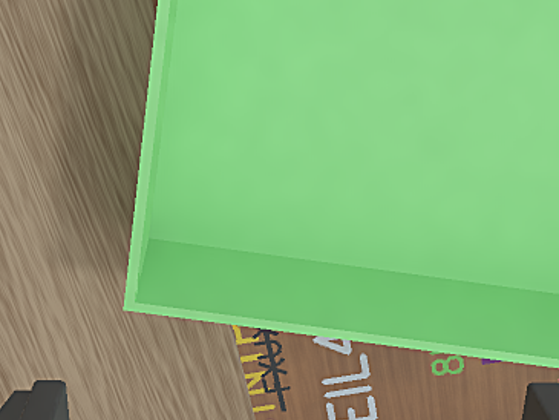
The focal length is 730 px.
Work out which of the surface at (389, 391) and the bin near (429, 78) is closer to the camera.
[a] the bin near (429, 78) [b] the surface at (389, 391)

[a]

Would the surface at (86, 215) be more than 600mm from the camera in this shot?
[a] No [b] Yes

[a]

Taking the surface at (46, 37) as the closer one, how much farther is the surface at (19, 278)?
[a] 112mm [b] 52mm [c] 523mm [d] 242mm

[b]

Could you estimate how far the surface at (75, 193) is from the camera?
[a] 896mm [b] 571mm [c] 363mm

[c]

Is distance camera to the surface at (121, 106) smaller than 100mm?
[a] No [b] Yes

[a]

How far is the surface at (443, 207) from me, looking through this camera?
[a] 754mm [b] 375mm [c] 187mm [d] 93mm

[b]

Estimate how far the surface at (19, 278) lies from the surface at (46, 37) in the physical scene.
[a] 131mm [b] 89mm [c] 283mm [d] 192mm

[a]

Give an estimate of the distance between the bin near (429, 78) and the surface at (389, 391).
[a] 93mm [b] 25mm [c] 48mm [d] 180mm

[d]

